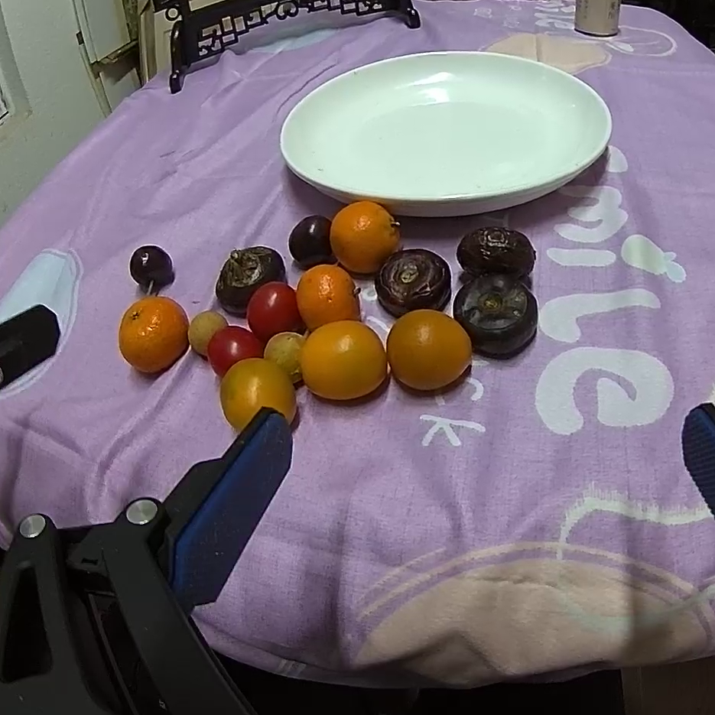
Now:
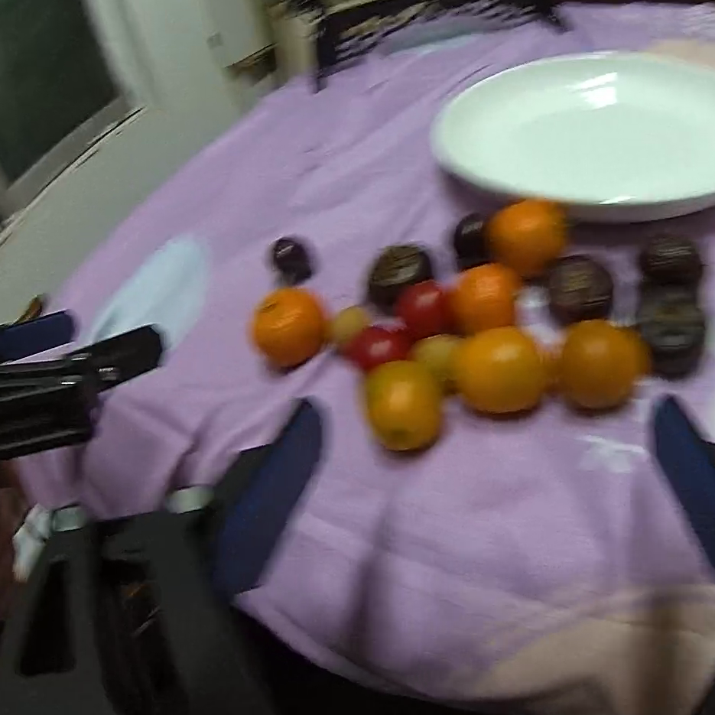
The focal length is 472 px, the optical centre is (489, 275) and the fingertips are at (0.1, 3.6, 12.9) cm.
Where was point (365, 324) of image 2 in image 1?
[218, 327]
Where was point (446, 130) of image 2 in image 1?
[292, 132]
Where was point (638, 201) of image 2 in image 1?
[471, 195]
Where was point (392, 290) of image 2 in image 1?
[245, 291]
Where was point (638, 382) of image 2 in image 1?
[473, 363]
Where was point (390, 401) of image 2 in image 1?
[244, 397]
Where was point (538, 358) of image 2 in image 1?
[380, 347]
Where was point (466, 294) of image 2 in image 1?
[306, 292]
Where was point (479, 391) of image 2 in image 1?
[321, 382]
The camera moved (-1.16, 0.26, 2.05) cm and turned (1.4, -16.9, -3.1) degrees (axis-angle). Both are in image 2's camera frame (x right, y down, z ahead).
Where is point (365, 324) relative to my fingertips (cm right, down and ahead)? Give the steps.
Match in image 1: (218, 327)
Lens distortion: too large to triangulate
Depth by eye: about 22.8 cm
Right of the camera: about -6.2 cm
Down from the camera: about 2.4 cm
Offset = (right, down, depth) - fingertips = (-6.2, 2.4, 22.8) - (0.1, 3.6, 12.9) = (-6.3, -1.2, 9.9) cm
Between the fingers? no
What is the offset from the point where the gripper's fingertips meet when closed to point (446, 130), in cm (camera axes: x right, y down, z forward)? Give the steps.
Match in image 1: (292, 132)
Lens distortion: too large to triangulate
Depth by eye: about 34.2 cm
Right of the camera: about -3.3 cm
Down from the camera: about -10.9 cm
Offset = (right, down, depth) - fingertips = (-3.3, -10.9, 34.2) - (0.1, 3.6, 12.9) = (-3.4, -14.5, 21.3) cm
Between the fingers? no
